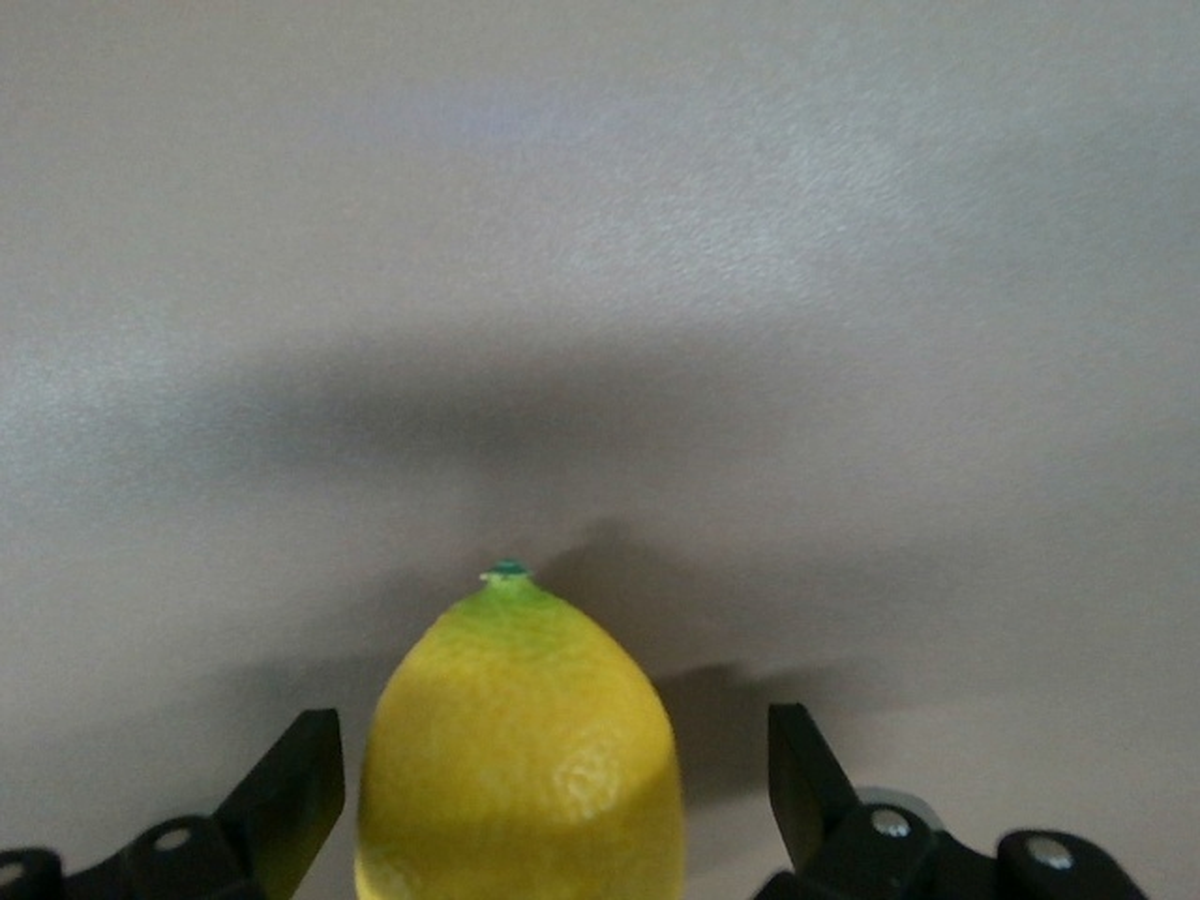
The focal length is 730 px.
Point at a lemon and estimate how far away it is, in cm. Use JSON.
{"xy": [522, 769], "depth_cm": 11.7}
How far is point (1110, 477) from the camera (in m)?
0.153
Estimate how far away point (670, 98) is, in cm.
14.1
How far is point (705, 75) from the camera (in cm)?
13.9
